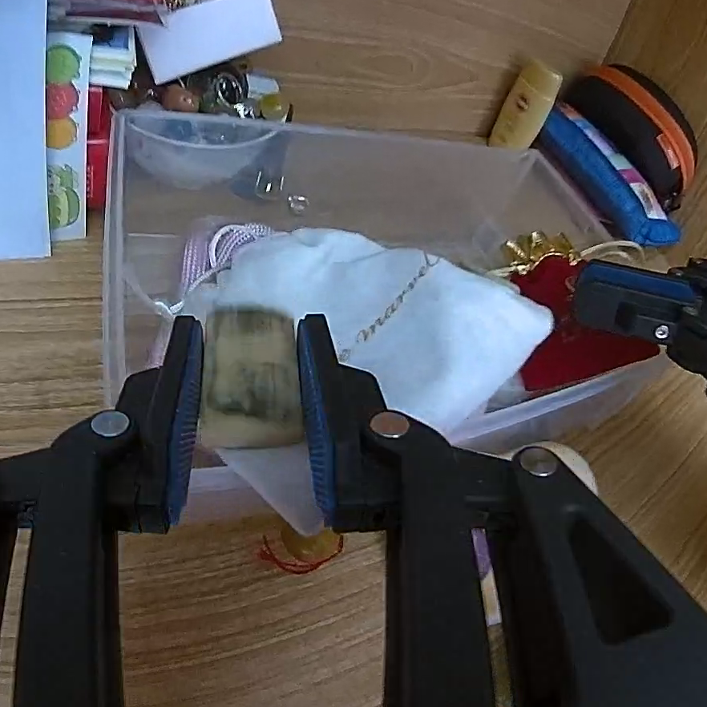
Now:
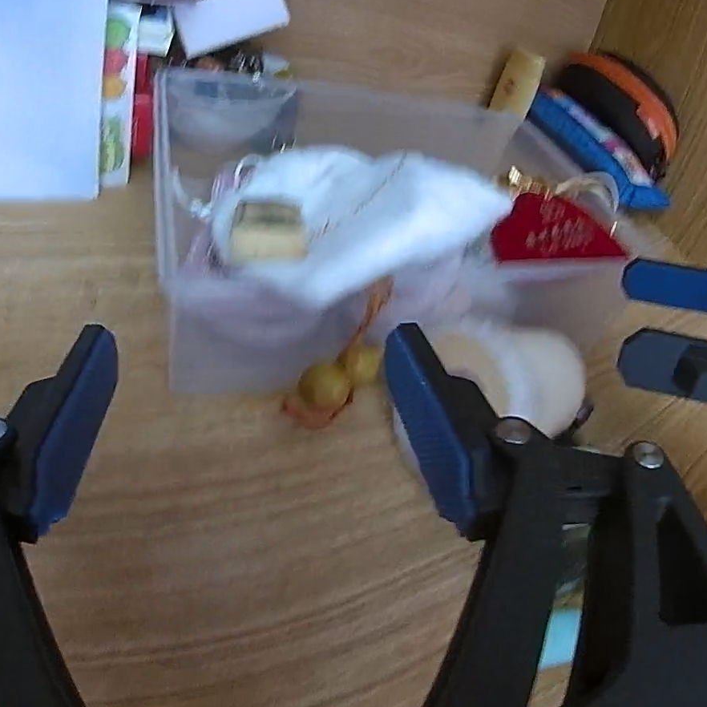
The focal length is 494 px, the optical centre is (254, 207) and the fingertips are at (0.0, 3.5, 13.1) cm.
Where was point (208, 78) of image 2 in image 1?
[178, 117]
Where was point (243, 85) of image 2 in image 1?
[221, 123]
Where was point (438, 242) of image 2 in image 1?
[470, 390]
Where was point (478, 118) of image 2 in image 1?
[491, 158]
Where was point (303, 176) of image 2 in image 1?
[294, 266]
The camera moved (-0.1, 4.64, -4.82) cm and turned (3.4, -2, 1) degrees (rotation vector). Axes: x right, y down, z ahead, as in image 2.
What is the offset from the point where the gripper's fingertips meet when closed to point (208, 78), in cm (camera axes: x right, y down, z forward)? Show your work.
Match in image 1: (178, 117)
Lens distortion: small
Without the rotation = (178, 117) rotated by (-3.4, 2, -1) degrees = (195, 149)
Parallax in y = 149 - 78 = 71 px
Pixels from centre = 149 - 207 = -58 px
Depth = (focal length · move down - pixels from centre · move ahead) / parallax = (494 · 4.64 - (-58) · (-4.82)) / 71 = (2292.16 - 279.56) / 71 = 2012.6 / 71 = 28.3 cm
Right of the camera ≈ -2.8 cm
Down from the camera ≈ -7.6 cm
Offset = (right, down, depth) - fingertips = (-2.8, -7.6, 28.3) - (0.0, 3.5, 13.1) = (-2.8, -11.1, 15.2) cm
Would closing now pinch that exact spot? no
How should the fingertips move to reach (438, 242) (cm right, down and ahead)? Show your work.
Match in image 1: (470, 390)
Lens distortion: too large to triangulate
Estimated depth ≈ 15.6 cm
Right of the camera ≈ 6.1 cm
Down from the camera ≈ 1.2 cm
Offset = (right, down, depth) - fingertips = (6.1, 1.2, 15.6) - (0.0, 3.5, 13.1) = (6.1, -2.3, 2.5) cm
Would closing now pinch that exact spot? no
